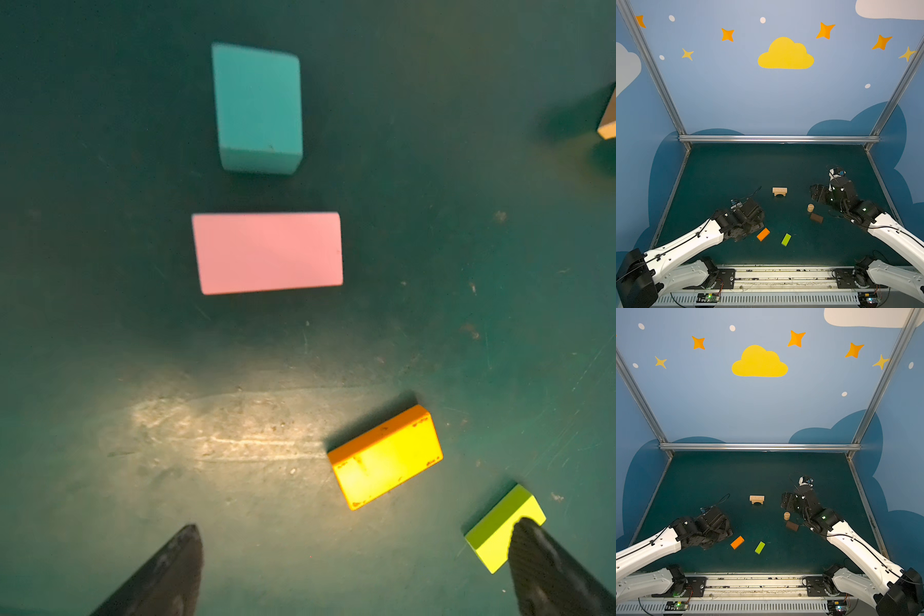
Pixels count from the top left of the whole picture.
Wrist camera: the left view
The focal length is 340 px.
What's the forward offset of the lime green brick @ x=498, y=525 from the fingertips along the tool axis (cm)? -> About 8.4 cm.
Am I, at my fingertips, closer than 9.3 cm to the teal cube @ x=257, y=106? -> No.
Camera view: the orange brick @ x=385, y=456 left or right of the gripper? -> Right.
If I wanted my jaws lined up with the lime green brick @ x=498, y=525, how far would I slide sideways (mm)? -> 94 mm to the right.
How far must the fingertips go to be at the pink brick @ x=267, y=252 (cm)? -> About 10.4 cm.
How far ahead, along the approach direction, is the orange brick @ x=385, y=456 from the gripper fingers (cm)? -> About 7.4 cm.
